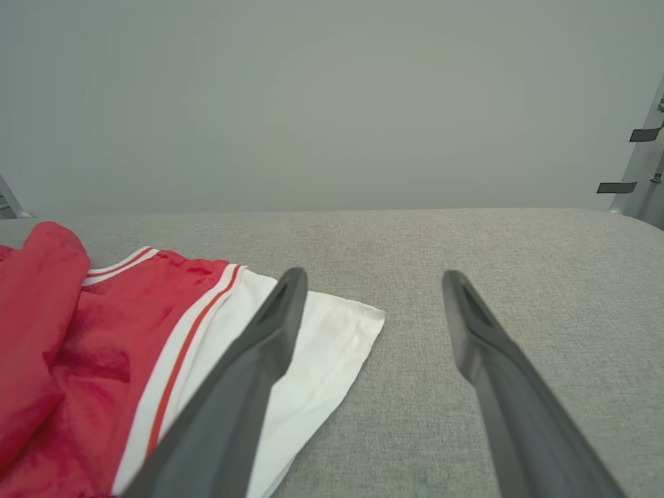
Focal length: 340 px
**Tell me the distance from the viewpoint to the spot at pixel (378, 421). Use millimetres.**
171 mm.

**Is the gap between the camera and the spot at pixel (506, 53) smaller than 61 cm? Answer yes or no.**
Yes.

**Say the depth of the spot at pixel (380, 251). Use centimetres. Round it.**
30 cm.

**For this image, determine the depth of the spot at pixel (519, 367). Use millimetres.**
68 mm.

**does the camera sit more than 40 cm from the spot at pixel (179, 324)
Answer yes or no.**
No.

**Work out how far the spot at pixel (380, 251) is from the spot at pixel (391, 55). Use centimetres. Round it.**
33 cm.

